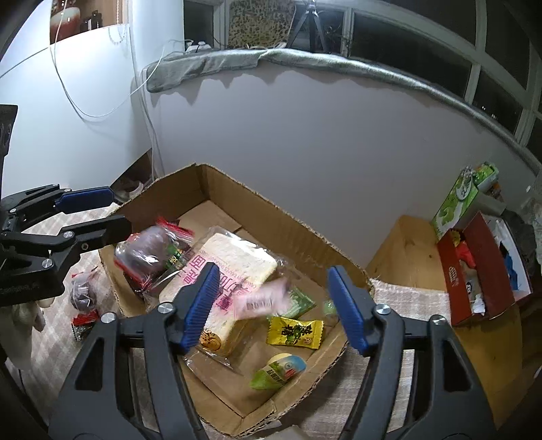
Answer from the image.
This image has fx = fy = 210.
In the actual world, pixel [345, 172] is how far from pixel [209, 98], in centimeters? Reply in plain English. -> The distance separating pixel [345, 172] and pixel [209, 98] is roughly 45.3 centimeters.
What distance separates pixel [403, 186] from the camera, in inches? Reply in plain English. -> Pixel [403, 186] sits 22.0 inches from the camera.
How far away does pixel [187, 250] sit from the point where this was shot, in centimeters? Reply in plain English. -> In this image, the depth of pixel [187, 250] is roughly 19.8 centimeters.
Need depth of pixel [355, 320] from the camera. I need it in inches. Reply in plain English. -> The distance from the camera to pixel [355, 320] is 2.8 inches.
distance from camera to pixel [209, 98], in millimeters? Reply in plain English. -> From the lens, pixel [209, 98] is about 519 millimeters away.
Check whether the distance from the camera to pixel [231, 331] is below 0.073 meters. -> No
